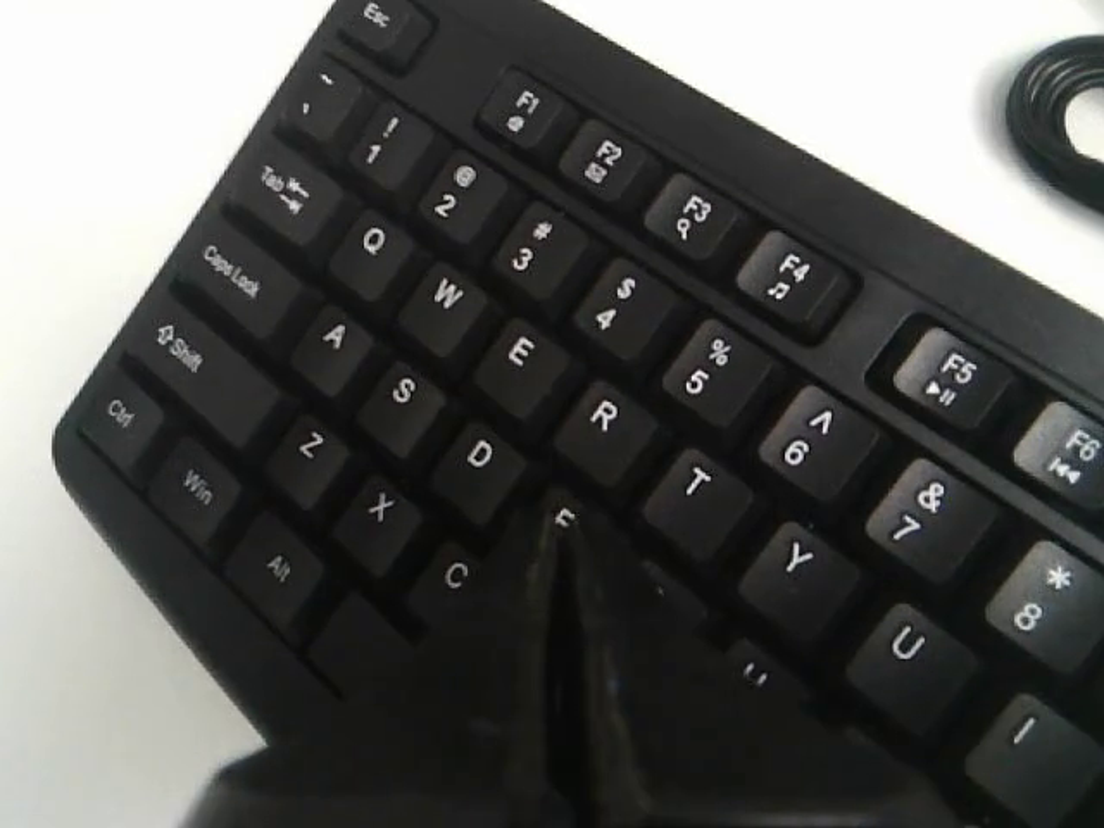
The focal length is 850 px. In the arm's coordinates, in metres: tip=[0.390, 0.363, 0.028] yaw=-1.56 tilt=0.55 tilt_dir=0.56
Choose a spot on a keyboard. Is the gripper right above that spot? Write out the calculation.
Keyboard: pixel (495, 275)
Going straight down, the gripper lands at: (597, 596)
Offset right in the picture ≈ -0.020 m
Offset up in the picture ≈ 0.055 m
Picture right, in the arm's axes = (cos(yaw), sin(yaw)) = (cos(-1.56), sin(-1.56)) = (0.011, -1.000)
Picture up, in the arm's axes = (-sin(yaw), cos(yaw)) = (1.000, 0.011)
Move = offset right × picture right + offset up × picture up = -0.020 × (0.011, -1.000) + 0.055 × (1.000, 0.011) = (0.055, 0.021) m
New position = tip + move = (0.390, 0.363) + (0.055, 0.021) = (0.445, 0.384) m
Distance to move = √(0.055² + 0.021²) = 0.059 m
Lined up (within 0.02 m)? 0.059 ≥ 0.02, so no
